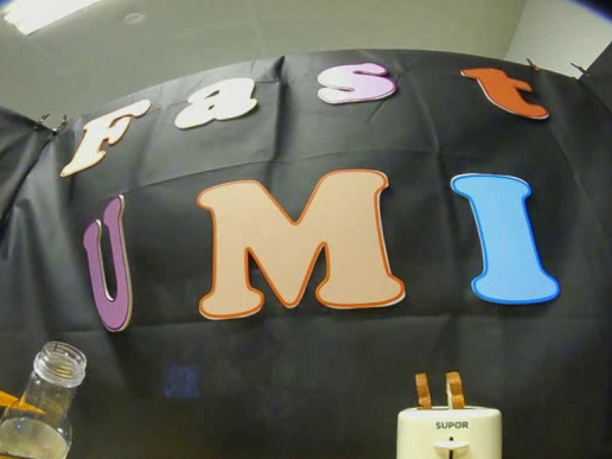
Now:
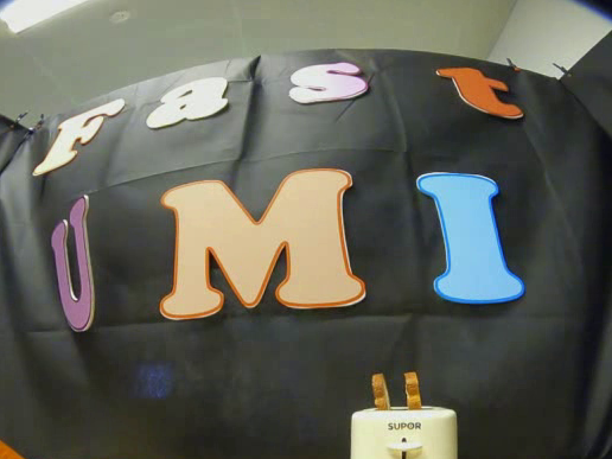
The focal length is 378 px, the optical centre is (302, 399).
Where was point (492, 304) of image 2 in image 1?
[529, 304]
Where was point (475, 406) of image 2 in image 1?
[513, 405]
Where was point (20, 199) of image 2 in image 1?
[49, 200]
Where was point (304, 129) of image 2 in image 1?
[335, 130]
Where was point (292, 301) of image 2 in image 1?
[332, 301]
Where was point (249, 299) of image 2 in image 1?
[289, 299]
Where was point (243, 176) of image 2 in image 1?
[278, 176]
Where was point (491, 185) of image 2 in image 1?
[523, 186]
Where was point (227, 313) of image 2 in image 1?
[267, 313]
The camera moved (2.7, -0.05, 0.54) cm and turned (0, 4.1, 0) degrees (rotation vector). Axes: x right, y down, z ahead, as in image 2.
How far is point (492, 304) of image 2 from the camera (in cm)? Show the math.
Same point in image 1: (529, 304)
Lens distortion: too large to triangulate
Depth by eye ≈ 59.9 cm
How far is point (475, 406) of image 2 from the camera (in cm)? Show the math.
Same point in image 1: (513, 405)
Lens distortion: too large to triangulate
Depth by eye ≈ 62.3 cm
